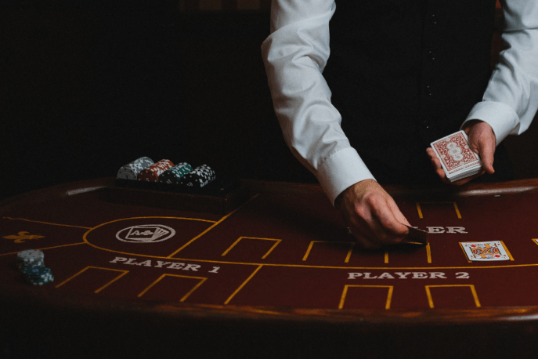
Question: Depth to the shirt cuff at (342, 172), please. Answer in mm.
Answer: It's 1445 mm away.

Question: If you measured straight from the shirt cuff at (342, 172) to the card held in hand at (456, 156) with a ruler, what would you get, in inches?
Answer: Looks like 9.3 in.

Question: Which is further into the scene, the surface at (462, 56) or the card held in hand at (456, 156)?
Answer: The surface at (462, 56), by depth.

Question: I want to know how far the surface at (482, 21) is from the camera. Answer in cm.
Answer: Close to 182.1 cm.

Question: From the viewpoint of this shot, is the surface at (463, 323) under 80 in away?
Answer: yes

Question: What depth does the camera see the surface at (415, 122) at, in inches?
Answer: Estimated at 71.1 in.

